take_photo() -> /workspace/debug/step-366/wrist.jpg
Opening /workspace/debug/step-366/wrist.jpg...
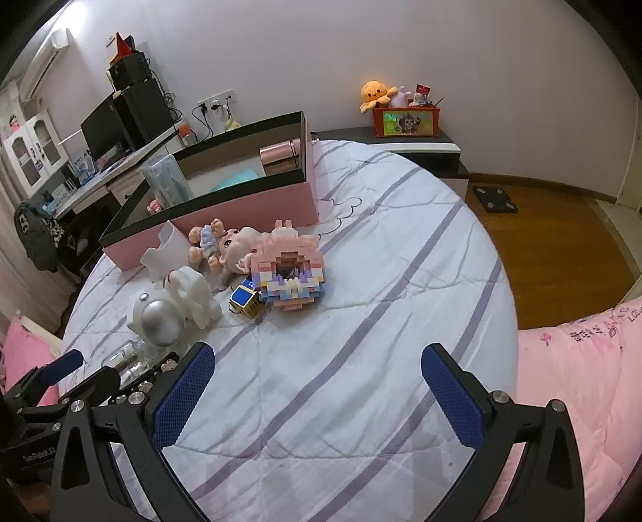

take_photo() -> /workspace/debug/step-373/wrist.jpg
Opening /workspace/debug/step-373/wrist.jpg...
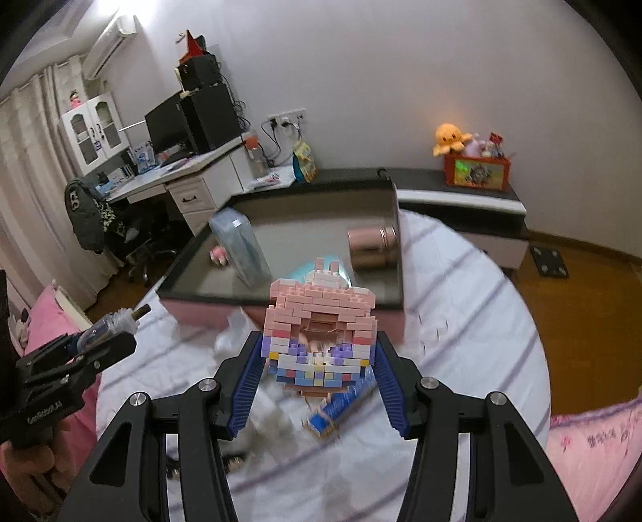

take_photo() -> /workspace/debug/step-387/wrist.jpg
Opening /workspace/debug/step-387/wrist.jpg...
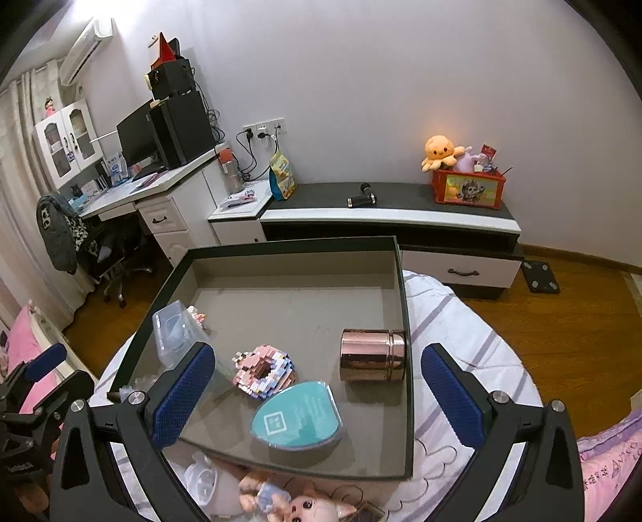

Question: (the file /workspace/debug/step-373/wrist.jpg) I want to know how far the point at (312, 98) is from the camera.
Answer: 43.1 inches

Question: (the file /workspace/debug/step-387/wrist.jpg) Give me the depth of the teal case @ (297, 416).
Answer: 6.3 inches

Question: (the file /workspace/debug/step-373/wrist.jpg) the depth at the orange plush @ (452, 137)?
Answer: 34.0 inches

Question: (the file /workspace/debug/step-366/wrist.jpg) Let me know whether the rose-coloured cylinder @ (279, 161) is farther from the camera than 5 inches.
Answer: yep

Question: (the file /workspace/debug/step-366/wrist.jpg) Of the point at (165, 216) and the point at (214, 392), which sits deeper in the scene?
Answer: the point at (165, 216)

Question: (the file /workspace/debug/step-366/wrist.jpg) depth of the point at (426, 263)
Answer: 6.9 inches

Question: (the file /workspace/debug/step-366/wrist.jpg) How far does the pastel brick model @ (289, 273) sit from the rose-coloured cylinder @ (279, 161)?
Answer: 6.6 inches

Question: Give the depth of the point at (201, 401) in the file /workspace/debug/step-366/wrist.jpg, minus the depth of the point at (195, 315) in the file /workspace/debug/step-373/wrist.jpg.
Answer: -4.8 inches

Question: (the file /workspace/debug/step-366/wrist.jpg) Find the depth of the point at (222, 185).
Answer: 9.8 inches

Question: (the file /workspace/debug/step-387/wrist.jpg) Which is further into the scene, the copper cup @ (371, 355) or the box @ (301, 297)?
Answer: the box

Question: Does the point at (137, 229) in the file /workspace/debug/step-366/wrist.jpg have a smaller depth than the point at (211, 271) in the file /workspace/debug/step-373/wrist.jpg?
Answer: yep

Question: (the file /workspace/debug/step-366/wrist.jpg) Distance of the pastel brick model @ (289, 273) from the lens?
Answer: 6.8 inches

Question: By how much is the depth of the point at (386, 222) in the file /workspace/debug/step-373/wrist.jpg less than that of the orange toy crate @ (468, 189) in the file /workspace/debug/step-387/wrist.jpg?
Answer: 20.9 inches

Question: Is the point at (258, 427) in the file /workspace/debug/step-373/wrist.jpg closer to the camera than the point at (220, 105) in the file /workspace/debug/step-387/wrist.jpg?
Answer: yep

